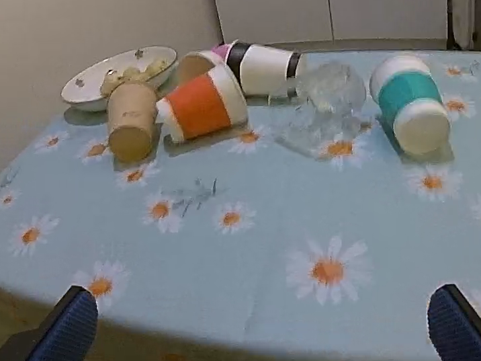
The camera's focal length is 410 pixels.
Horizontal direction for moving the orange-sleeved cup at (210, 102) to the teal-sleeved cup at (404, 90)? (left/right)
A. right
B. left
A

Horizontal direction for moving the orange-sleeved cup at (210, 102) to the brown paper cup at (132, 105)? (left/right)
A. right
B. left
B

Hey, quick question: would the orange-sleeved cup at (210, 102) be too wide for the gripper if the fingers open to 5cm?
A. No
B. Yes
B

